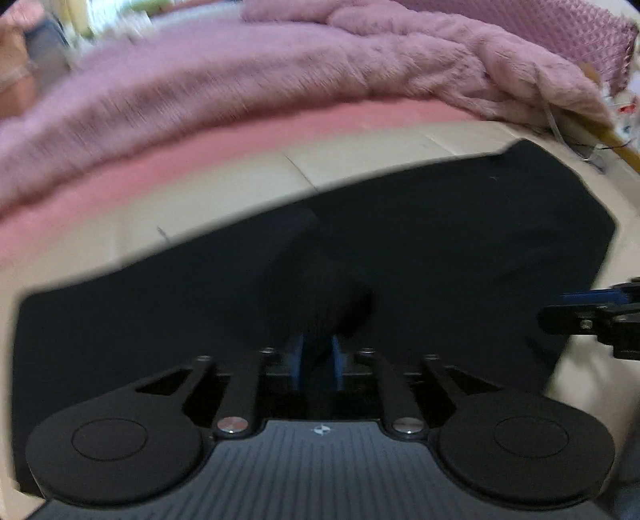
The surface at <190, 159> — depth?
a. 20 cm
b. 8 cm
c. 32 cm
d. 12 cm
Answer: c
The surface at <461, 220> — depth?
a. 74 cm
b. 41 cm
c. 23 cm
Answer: c
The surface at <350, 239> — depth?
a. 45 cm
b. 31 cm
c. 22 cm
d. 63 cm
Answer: c
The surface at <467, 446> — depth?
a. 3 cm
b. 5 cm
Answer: b
